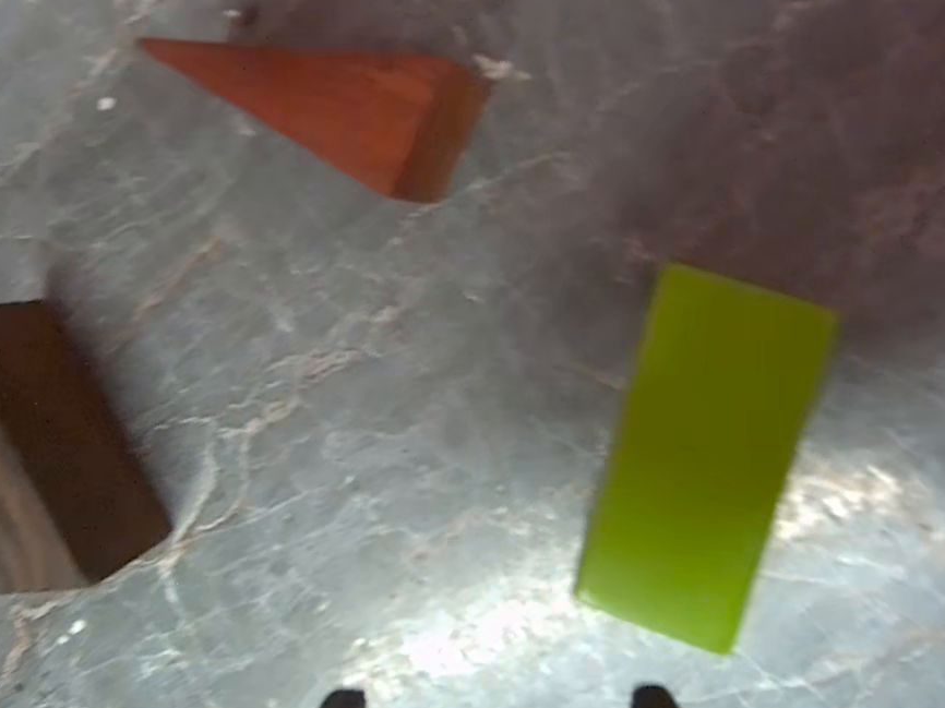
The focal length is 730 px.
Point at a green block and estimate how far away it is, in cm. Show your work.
Pixel: (736, 347)
Opposite edges: (652, 630), (753, 287)
Size in the image = √((753 − 652)² + (630 − 287)²) = 358 px
Physical size ≈ 6.0 cm
Distance = focal length × physical size / size in the image = 730 × 6.0 / 358 = 12.2 cm
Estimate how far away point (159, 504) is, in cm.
18.4
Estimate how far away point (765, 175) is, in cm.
14.9
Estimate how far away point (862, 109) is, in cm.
14.4
